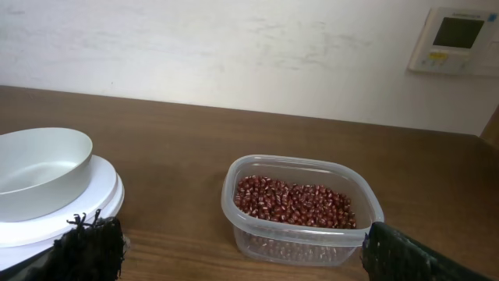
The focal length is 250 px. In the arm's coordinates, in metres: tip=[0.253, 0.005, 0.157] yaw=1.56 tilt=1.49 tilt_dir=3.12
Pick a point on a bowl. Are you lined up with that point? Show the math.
Bowl: pixel (45, 153)
Going straight down, the gripper lands: below the image
Offset right in the image ≈ -0.240 m
Offset up in the image ≈ 0.193 m
Image right, in the arm's axes = (cos(yaw), sin(yaw)) = (cos(1.56), sin(1.56)) = (0.011, 1.000)
Image up, in the arm's axes = (-sin(yaw), cos(yaw)) = (-1.000, 0.011)
Move = offset right × image right + offset up × image up = -0.240 × (0.011, 1.000) + 0.193 × (-1.000, 0.011) = (-0.196, -0.238) m
New position = tip + move = (0.253, 0.005) + (-0.196, -0.238) = (0.057, -0.233) m
Length of the move = √((-0.196)² + (-0.238)²) = 0.308 m
Lined up (within 0.02 m)? 0.308 ≥ 0.02, so no
